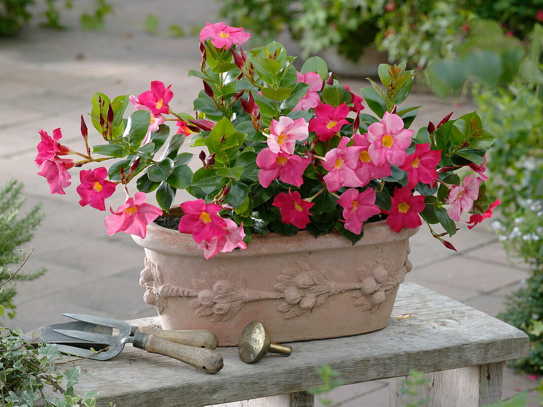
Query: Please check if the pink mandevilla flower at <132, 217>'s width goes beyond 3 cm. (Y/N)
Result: Y.
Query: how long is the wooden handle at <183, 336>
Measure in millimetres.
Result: 118
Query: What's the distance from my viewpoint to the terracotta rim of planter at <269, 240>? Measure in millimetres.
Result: 1543
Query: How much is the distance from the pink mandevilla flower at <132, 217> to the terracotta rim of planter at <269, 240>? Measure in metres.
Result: 0.206
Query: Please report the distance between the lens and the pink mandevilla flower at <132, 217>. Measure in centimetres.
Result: 145.8
